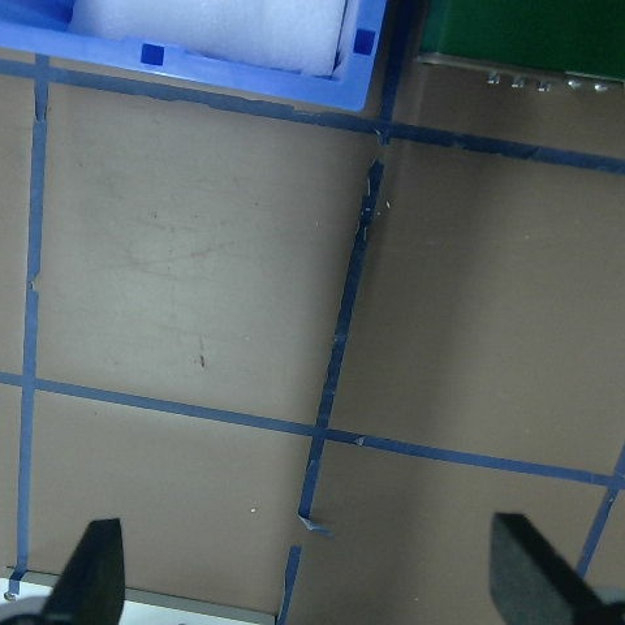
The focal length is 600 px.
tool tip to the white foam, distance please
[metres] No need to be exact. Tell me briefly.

The distance separating the white foam from the fingertips is 0.31 metres.

